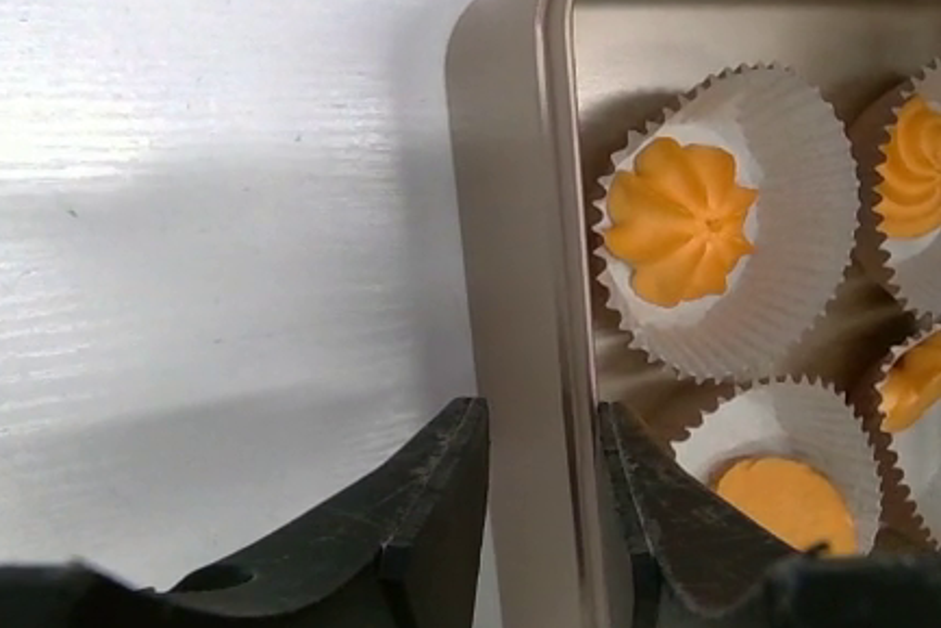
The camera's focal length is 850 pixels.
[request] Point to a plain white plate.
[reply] Not in the image.
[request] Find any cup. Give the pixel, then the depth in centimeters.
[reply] (807, 203), 22.6 centimeters
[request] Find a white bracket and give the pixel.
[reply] Not in frame.
